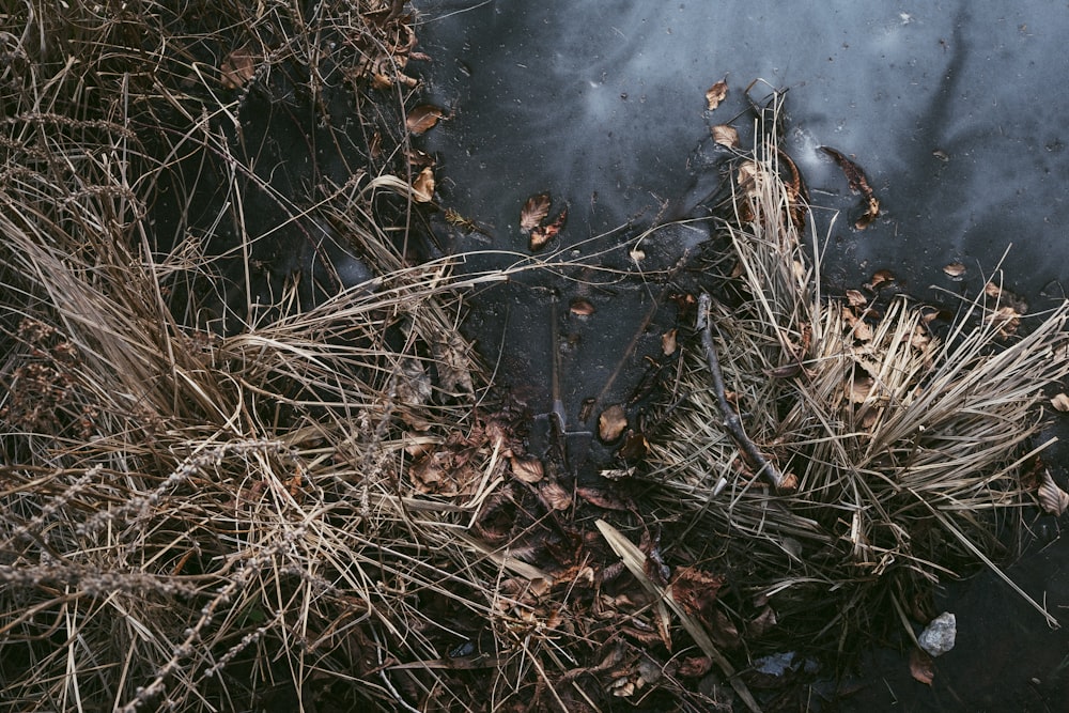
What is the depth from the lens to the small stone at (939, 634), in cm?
228.9
